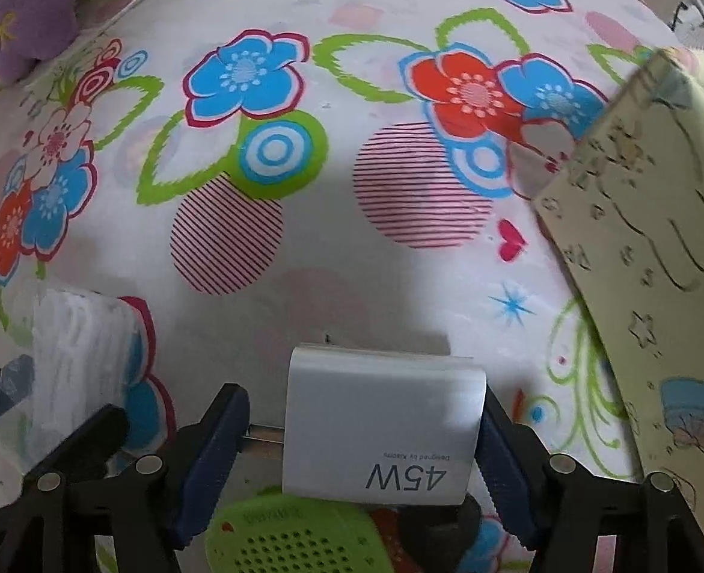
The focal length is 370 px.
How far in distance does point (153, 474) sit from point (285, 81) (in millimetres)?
185

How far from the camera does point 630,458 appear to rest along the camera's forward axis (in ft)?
0.377

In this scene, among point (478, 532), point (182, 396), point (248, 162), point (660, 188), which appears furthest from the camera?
point (248, 162)

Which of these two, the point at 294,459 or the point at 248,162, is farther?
the point at 248,162

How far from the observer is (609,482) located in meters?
0.064

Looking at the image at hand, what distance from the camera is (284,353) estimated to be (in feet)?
0.454

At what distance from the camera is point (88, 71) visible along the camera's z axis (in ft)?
0.664

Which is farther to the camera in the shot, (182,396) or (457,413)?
(182,396)

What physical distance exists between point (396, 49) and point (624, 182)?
147mm

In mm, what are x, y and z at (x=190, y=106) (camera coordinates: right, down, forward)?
(-91, -101, 176)

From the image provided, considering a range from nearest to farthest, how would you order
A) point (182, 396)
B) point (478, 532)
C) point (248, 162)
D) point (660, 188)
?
point (660, 188), point (478, 532), point (182, 396), point (248, 162)

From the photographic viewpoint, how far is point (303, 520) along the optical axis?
11.4 cm

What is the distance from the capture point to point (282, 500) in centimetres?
11.8

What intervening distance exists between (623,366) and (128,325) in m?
0.194

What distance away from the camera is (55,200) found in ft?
0.561

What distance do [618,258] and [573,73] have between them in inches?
5.70

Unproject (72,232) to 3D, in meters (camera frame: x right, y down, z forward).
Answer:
(-0.157, -0.031, 0.163)

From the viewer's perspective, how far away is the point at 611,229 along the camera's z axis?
0.319 feet

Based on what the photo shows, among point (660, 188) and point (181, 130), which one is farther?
point (181, 130)

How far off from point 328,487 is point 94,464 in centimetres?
8.1

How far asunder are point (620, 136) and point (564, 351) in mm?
87

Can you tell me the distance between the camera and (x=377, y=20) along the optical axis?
184mm

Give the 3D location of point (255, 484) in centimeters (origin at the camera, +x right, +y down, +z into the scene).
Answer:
(-3.8, 7.7, 12.6)
